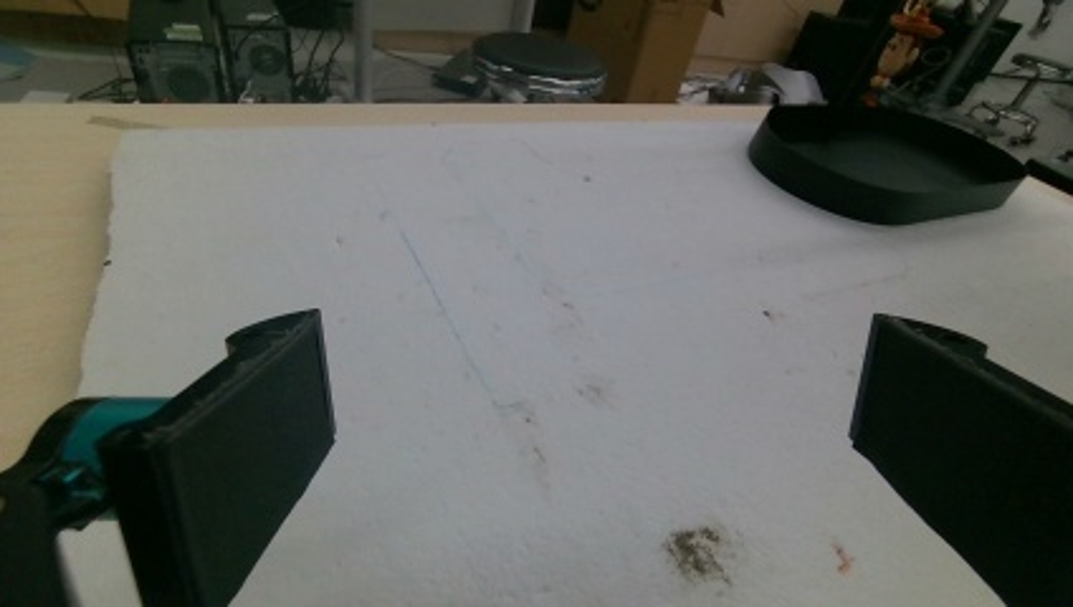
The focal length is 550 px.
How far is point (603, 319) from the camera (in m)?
0.28
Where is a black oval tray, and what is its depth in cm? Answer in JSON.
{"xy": [874, 163], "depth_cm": 54.2}
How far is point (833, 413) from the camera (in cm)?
26.1
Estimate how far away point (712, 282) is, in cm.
33.5
